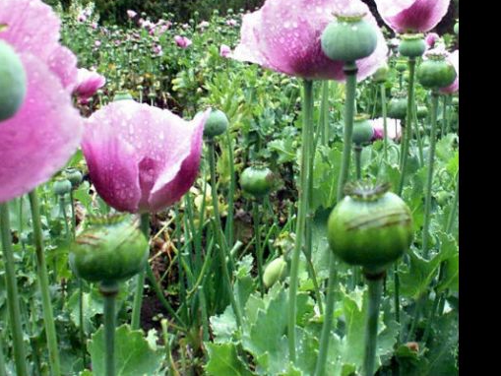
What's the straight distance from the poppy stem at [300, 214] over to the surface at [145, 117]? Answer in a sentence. It's about 18.7 centimeters.
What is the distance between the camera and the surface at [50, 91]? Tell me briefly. 74.4 centimeters from the camera.
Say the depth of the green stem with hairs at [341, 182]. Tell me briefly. Looks like 98.2 centimeters.
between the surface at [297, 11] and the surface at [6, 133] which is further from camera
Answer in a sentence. The more distant is the surface at [297, 11].
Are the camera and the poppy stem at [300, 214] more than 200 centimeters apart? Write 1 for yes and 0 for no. 0
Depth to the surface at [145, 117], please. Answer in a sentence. The depth is 105.4 centimeters.
